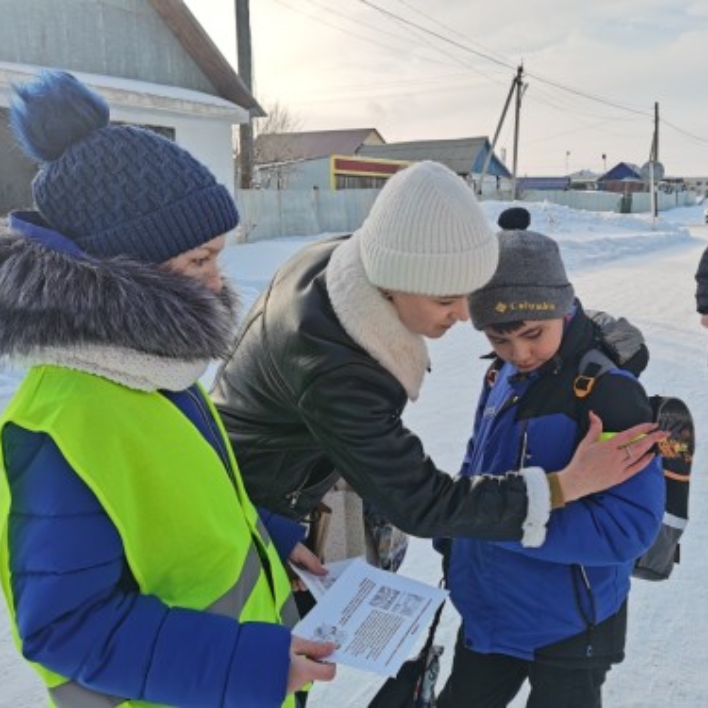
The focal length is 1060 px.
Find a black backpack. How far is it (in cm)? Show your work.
Position in the image: (665, 414)
Endpoints: (610, 316), (678, 561)
Size in the image = sqrt((678 - 610)^2 + (561 - 316)^2) = 254 px
Actual size ≈ 40.5 cm
Depth = focal length * actual size / size in the image = 1060 * 40.5 / 254 = 169.0 cm
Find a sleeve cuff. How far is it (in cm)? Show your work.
Position in the image: (537, 506)
Endpoints: (535, 546), (537, 467)
Size in the image = sqrt((537 - 535)^2 + (546 - 467)^2) = 79 px
Actual size ≈ 11.3 cm
Depth = focal length * actual size / size in the image = 1060 * 11.3 / 79 = 151.6 cm
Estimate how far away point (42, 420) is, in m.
1.253
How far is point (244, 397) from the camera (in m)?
1.560
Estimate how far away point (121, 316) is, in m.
1.289
